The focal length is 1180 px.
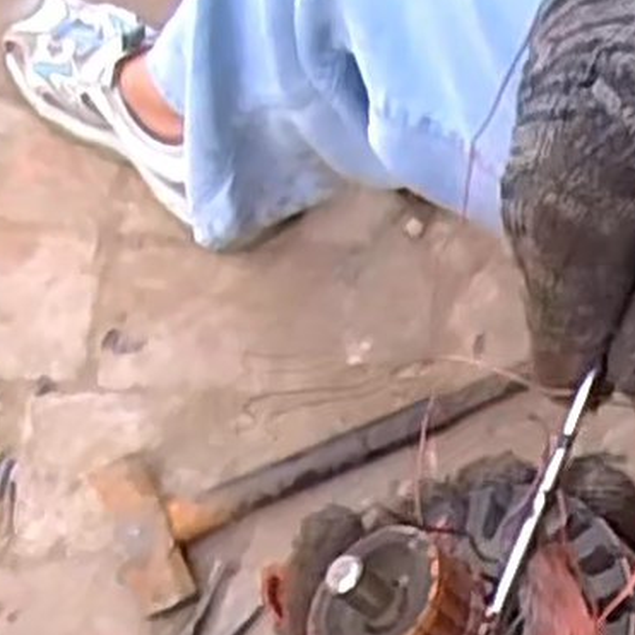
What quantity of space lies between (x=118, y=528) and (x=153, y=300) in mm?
177

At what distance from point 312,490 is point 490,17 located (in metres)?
0.41

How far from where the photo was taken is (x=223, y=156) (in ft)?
2.24

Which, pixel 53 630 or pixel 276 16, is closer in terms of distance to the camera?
pixel 276 16

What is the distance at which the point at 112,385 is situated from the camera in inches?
32.87

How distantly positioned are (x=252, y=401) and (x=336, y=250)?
0.417ft

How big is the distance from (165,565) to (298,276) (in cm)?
23.1

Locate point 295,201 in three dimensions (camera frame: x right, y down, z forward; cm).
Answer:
(-1.4, -7.6, 77.9)

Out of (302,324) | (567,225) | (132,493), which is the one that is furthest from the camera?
(302,324)

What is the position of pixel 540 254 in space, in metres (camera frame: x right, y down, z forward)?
(0.046, -0.013, 0.240)

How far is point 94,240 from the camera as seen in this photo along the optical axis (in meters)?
0.86

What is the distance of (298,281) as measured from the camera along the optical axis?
0.85 metres

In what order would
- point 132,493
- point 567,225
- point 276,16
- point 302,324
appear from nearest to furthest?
point 567,225, point 276,16, point 132,493, point 302,324

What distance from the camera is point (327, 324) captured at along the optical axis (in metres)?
0.84

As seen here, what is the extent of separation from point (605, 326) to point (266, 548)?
54.9 cm

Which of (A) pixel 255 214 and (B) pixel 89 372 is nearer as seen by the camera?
(A) pixel 255 214

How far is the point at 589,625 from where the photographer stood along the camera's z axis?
0.678 ft

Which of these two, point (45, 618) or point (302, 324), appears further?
point (302, 324)

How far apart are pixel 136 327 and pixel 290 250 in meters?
0.12

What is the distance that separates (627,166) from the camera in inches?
9.04

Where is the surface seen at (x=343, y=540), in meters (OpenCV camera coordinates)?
(0.006, 0.049, 0.259)

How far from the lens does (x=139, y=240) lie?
0.88 meters

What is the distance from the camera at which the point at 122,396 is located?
0.82 meters
